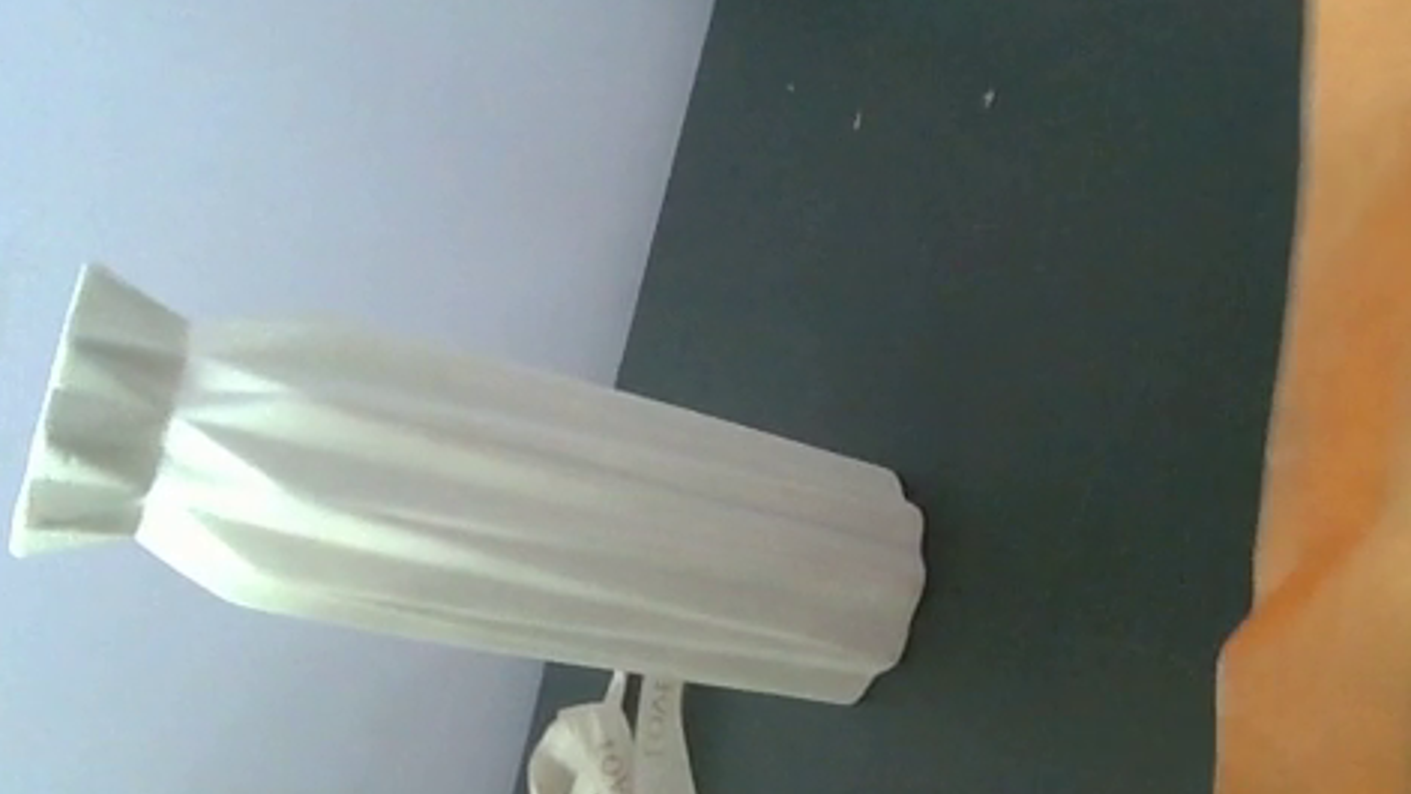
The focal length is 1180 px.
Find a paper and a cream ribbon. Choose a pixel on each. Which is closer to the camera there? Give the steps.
Paper: at (325, 471), depth ≈ 27.5 cm
Cream ribbon: at (591, 765), depth ≈ 50.6 cm
Comparison: 27.5 < 50.6
Closer to the camera: paper
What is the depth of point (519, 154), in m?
0.65
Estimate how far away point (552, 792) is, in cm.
55.5
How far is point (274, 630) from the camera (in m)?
0.62
